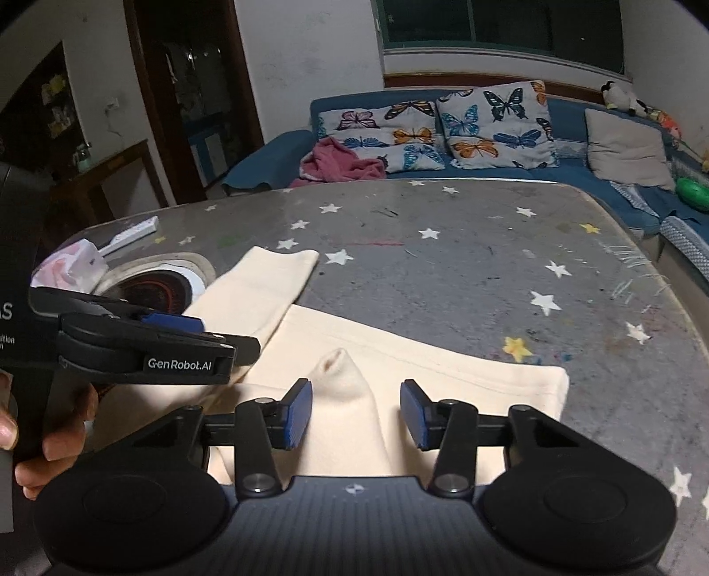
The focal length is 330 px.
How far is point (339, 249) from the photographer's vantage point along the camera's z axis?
0.330 m

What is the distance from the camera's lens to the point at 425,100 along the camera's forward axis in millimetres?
1416

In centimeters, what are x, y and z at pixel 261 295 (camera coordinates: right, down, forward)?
(-7.9, -0.9, 27.0)

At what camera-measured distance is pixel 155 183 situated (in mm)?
2045

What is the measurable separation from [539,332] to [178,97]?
147.62 inches

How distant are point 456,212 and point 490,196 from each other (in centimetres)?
7.4

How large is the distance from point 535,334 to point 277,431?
0.193 meters

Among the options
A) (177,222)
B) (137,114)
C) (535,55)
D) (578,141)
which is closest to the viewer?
(177,222)

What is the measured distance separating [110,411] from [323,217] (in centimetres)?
31.5

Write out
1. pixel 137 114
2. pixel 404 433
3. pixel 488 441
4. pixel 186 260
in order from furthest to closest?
pixel 137 114 > pixel 186 260 > pixel 404 433 > pixel 488 441

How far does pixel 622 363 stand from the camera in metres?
0.174

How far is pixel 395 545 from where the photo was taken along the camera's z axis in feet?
0.132

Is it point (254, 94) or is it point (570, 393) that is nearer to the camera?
point (570, 393)

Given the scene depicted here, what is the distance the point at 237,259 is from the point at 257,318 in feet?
0.407

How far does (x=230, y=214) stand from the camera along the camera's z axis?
46.0cm

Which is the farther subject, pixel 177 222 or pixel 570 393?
pixel 177 222

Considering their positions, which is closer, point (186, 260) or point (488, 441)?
point (488, 441)

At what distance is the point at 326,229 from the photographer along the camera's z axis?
1.207 feet

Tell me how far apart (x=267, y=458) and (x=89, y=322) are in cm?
8.9

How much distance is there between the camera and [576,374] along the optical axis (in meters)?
0.178

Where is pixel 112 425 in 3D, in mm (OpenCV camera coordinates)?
(-168, 82, 171)

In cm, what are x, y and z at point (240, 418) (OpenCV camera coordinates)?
(-3.2, 3.1, 8.4)

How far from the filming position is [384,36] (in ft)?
5.732
